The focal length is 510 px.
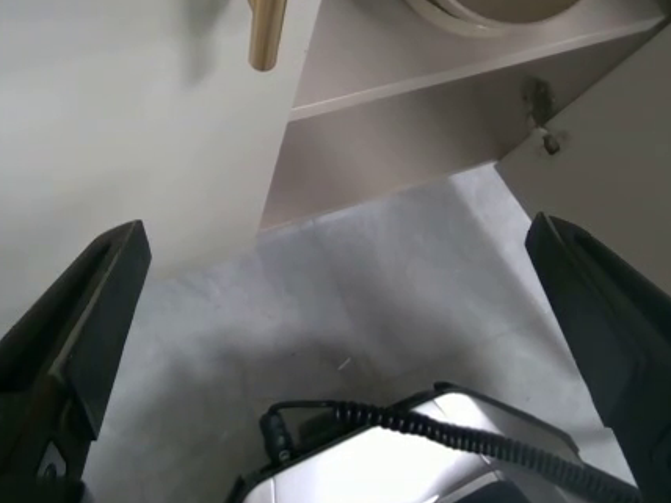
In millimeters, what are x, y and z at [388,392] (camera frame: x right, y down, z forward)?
(71, 197, 717)

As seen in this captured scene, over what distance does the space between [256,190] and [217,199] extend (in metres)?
0.036

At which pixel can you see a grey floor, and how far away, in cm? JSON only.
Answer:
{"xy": [398, 267], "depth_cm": 76.3}

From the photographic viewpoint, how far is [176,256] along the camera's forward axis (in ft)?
1.640

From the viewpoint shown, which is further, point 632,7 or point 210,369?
point 210,369

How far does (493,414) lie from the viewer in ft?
1.708

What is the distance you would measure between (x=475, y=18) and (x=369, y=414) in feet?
1.144

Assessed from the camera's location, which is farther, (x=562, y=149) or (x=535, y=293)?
(x=535, y=293)

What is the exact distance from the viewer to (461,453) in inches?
19.56

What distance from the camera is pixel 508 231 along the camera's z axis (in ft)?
2.690

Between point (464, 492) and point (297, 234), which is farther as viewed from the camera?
point (297, 234)

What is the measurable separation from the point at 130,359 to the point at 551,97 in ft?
1.983

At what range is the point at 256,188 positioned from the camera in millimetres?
424

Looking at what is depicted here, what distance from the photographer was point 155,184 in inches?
13.22

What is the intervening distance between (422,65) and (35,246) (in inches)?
12.32

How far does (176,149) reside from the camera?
1.002ft

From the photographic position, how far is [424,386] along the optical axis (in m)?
0.731

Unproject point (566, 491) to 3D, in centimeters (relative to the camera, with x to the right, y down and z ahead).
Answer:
(22.8, 23.7, 51.3)
